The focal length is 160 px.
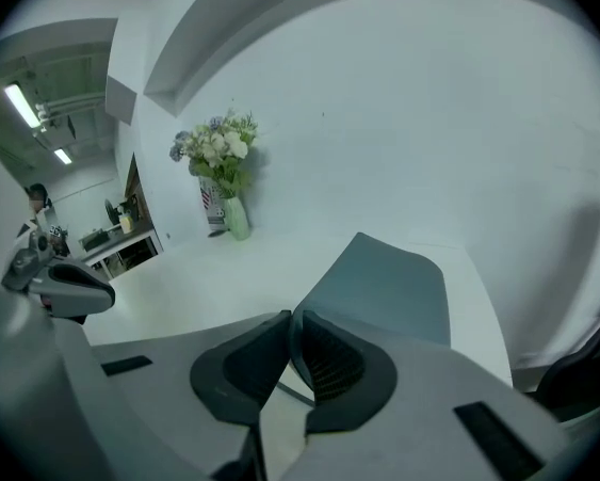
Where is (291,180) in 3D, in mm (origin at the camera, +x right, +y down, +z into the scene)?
(-22, -152, 393)

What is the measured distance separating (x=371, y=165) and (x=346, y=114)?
0.115 metres

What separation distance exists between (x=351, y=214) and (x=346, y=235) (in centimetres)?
5.2

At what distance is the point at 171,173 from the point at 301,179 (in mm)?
700

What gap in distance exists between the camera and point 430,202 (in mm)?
254

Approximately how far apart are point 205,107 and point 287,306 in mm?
704

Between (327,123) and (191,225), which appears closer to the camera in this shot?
(327,123)

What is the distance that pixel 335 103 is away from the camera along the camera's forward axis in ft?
0.857

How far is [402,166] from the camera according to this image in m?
0.255

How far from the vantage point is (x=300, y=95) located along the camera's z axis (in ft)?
0.930

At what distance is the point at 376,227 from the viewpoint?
33.2cm

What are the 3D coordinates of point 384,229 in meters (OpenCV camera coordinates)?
(0.182, -0.022, 0.325)

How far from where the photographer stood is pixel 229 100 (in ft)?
1.225

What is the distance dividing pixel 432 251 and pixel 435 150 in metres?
0.190

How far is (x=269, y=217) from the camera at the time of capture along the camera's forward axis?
1.596 feet

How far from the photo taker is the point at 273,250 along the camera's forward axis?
38.8 cm

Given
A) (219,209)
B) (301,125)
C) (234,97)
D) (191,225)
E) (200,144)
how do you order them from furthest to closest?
(191,225) > (219,209) > (234,97) > (301,125) > (200,144)

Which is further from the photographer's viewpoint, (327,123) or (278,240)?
(278,240)

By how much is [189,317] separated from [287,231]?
32.8cm

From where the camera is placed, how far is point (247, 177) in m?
0.400

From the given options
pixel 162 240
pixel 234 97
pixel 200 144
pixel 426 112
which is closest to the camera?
pixel 426 112

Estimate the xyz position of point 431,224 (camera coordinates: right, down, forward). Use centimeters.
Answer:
(26.0, -2.9, 26.8)
